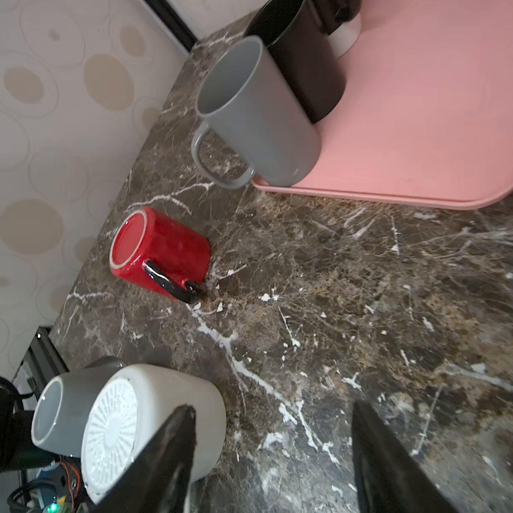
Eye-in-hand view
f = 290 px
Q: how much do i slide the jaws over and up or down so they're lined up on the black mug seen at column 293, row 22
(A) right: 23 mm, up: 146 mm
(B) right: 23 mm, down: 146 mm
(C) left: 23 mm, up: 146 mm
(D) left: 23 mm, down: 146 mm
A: A
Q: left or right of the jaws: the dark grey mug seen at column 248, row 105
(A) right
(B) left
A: B
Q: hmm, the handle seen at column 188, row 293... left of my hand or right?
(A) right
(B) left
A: B
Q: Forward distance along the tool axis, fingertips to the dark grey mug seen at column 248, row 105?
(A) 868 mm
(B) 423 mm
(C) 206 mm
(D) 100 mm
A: C
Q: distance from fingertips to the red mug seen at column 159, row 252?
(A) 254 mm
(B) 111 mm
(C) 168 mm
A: A
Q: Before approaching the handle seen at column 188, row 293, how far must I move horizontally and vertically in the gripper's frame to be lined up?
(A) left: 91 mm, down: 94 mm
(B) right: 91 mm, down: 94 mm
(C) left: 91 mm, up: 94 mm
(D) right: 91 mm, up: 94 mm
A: A
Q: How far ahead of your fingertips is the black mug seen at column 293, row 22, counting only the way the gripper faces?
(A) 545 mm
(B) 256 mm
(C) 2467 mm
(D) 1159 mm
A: B
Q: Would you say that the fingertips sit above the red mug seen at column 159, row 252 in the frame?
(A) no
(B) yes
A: A
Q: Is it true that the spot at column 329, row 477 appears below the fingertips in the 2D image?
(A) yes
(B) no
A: A
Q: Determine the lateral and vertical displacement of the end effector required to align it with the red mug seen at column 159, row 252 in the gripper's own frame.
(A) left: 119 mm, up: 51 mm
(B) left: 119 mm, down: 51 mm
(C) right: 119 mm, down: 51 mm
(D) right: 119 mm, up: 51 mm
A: B
